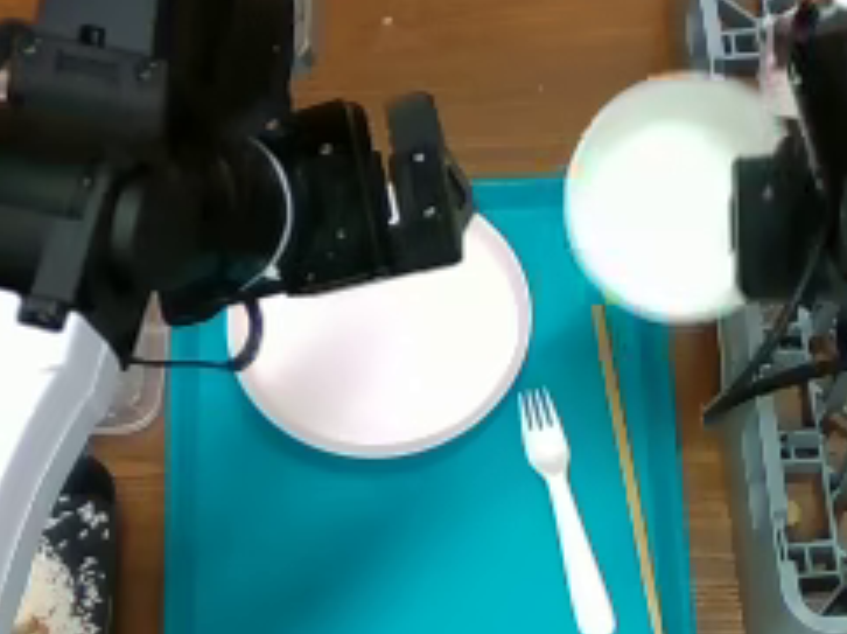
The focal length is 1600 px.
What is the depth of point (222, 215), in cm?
54.9
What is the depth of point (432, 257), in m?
0.61
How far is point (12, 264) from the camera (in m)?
0.44
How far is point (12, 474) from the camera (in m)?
0.43
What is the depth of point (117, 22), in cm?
49.1
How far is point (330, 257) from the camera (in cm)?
60.8
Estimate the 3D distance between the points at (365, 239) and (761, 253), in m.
0.20
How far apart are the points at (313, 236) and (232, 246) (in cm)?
5.2
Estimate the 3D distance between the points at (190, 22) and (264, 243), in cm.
9.1
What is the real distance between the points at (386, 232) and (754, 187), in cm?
18.5
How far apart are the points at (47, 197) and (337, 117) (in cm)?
18.0
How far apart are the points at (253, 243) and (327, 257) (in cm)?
4.2
